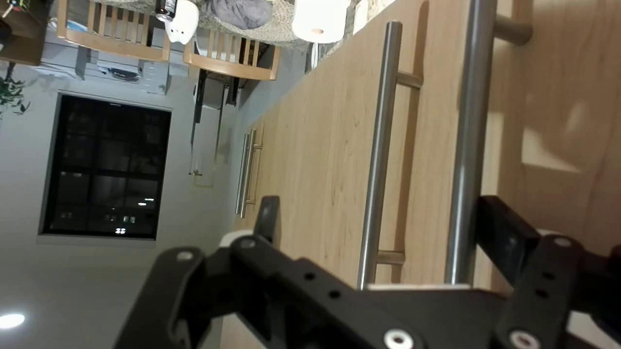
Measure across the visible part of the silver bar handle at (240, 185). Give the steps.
Real size ≈ 21.7 cm
Edges: (237, 214), (247, 134)
Size in pixels = sqrt((247 - 237)^2 + (214 - 134)^2) = 81 px
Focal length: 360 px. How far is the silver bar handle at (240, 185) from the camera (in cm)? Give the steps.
Distance = focal length * real size / size in pixels = 360 * 21.7 / 81 = 96.4 cm
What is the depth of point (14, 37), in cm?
343.3
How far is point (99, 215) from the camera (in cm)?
439.9
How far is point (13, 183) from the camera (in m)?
4.058
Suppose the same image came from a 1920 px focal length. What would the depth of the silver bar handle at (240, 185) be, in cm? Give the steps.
Distance = focal length * real size / size in pixels = 1920 * 21.7 / 81 = 514.4 cm
